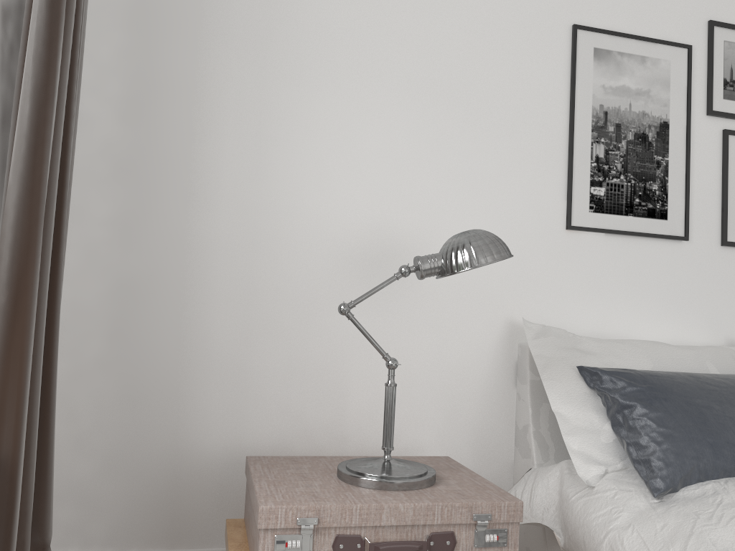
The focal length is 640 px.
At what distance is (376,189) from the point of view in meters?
2.27

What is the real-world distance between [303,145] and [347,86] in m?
0.27

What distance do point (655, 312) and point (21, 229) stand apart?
2224 mm

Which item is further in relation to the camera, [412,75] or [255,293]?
[412,75]

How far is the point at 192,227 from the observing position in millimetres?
2110

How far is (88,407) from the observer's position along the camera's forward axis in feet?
6.57

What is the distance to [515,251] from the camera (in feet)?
7.83

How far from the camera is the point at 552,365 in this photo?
2.12 metres

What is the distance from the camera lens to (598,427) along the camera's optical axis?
1.95 metres

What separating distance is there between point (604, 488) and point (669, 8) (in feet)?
6.47

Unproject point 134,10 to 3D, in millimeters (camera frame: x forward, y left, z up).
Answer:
(2104, 770, 877)

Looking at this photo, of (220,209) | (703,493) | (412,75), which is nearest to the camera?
(703,493)

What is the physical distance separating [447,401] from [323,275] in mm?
639

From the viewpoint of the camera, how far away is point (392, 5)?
232 cm

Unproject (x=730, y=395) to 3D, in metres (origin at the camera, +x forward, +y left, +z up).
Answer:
(1.94, -1.10, -0.37)

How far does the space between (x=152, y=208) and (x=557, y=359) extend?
143cm

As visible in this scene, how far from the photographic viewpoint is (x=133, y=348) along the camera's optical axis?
6.71ft

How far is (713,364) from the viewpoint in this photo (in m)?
2.24

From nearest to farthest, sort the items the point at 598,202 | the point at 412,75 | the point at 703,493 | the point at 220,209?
1. the point at 703,493
2. the point at 220,209
3. the point at 412,75
4. the point at 598,202

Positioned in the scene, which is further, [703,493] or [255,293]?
[255,293]

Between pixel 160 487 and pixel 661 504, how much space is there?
4.88ft

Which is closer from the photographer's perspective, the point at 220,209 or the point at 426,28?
the point at 220,209

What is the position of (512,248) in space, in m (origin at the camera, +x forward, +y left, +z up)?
(2.39, -0.54, 0.10)
